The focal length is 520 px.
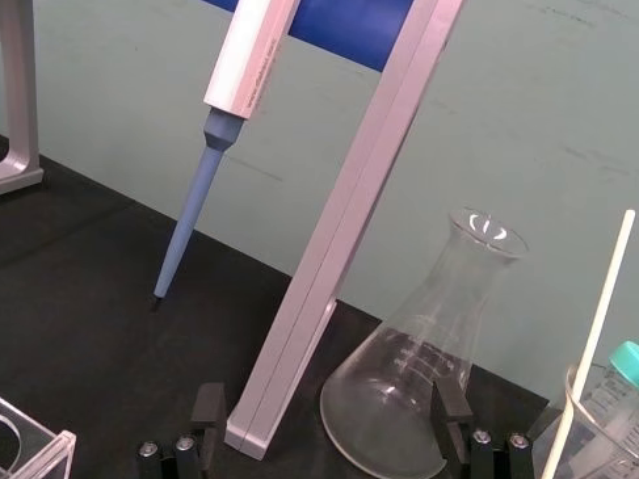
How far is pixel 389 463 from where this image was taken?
28.7cm

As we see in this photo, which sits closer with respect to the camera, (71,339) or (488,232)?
(488,232)

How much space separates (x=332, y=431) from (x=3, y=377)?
18.2 cm

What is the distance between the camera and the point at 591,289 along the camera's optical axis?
63.2 centimetres

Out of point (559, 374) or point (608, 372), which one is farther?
point (559, 374)

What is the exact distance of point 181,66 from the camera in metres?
0.70

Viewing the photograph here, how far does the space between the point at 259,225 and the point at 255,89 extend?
507 mm

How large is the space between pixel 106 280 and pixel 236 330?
0.324 ft

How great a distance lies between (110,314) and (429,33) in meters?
0.26

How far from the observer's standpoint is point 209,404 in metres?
0.16

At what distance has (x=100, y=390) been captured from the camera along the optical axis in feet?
0.92

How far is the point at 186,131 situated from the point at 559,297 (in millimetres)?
542

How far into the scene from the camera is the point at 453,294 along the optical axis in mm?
269

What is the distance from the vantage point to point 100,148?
78.9 centimetres

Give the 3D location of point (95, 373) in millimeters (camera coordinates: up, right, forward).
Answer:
(-76, -128, 290)

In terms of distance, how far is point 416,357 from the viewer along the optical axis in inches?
10.76

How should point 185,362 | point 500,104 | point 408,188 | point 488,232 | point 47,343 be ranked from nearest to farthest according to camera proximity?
point 488,232 → point 47,343 → point 185,362 → point 500,104 → point 408,188

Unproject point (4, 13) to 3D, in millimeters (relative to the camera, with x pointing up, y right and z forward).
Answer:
(157, -219, 341)

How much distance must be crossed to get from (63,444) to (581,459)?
0.762ft

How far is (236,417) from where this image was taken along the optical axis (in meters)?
0.28

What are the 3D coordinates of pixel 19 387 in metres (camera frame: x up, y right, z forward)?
(-0.078, -0.157, 0.265)

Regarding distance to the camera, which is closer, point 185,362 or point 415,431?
point 415,431

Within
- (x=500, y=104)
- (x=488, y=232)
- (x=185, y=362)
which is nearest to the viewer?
(x=488, y=232)
